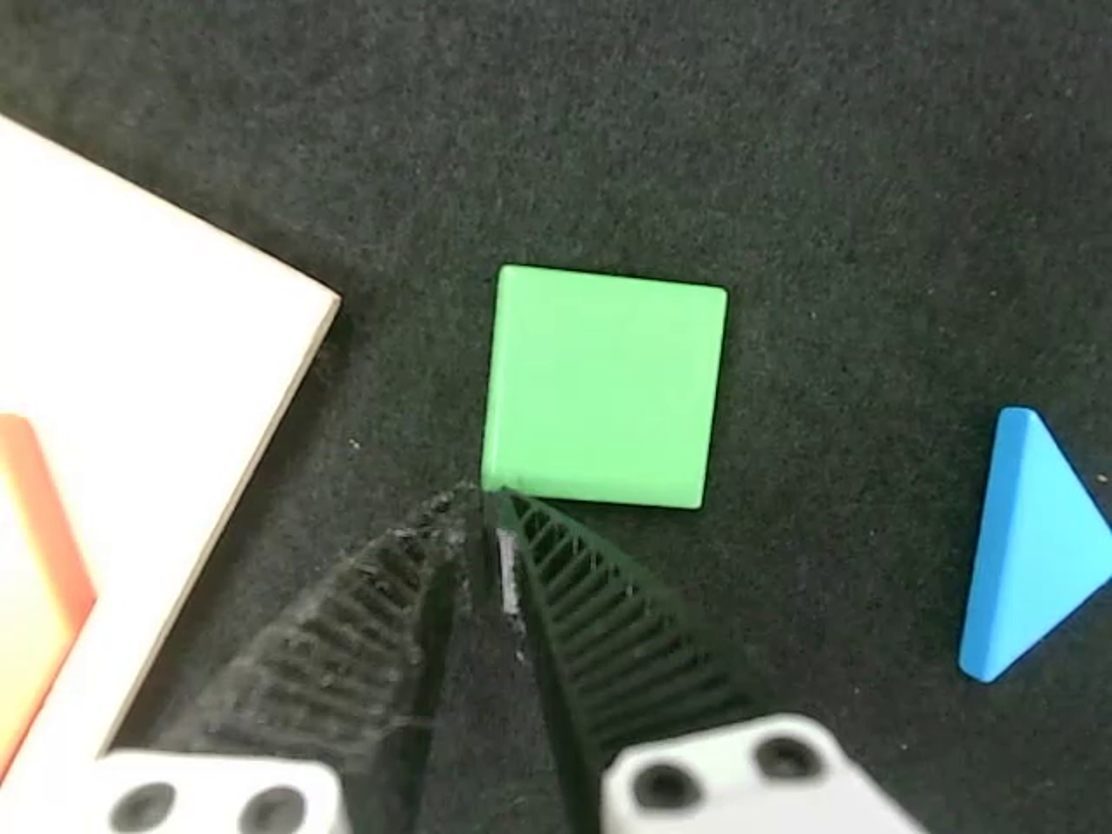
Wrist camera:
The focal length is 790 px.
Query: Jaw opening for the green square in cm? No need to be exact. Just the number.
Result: 4
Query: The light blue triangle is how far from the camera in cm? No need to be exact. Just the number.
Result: 14
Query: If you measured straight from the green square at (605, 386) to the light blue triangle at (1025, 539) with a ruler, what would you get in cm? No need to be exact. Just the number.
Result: 8
